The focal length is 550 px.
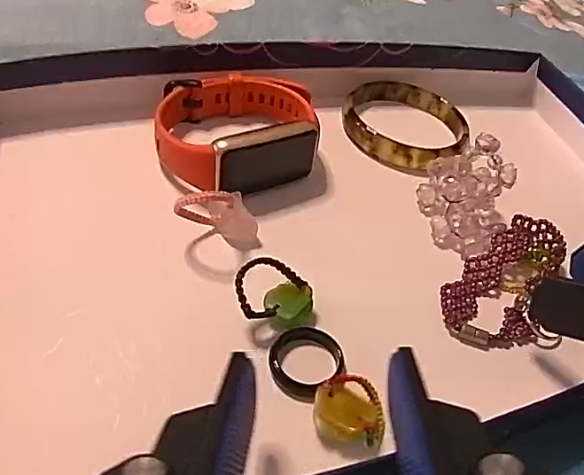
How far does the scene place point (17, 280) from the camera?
0.165 meters

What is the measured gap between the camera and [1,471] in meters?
0.122

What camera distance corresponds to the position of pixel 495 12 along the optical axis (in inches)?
25.66

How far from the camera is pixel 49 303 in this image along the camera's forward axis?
0.161 metres

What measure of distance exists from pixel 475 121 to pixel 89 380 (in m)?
0.224

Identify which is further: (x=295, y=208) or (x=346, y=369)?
(x=295, y=208)

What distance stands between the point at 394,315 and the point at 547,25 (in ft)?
2.185

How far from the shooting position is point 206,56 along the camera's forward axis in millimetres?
230

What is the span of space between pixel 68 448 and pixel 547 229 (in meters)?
0.186

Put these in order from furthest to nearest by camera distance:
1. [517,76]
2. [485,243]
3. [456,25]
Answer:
[456,25], [517,76], [485,243]

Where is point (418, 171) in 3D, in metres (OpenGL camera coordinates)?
(0.055, 0.029, -0.231)

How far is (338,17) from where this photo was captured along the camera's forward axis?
1.622ft

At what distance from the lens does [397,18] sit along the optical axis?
0.535m

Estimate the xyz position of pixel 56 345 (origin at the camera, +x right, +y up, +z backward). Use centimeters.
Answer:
(-7.1, -3.2, -15.1)

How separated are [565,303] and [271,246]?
0.100 metres

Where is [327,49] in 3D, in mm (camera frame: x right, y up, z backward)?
(16, 89, -247)

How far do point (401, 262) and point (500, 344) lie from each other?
46 mm

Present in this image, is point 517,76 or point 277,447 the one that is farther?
point 517,76

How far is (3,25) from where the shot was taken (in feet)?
1.230

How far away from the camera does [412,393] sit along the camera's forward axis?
102mm

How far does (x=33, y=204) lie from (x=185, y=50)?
0.308 feet

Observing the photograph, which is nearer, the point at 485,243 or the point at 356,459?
the point at 356,459

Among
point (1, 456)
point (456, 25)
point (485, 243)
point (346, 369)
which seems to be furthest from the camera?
point (456, 25)
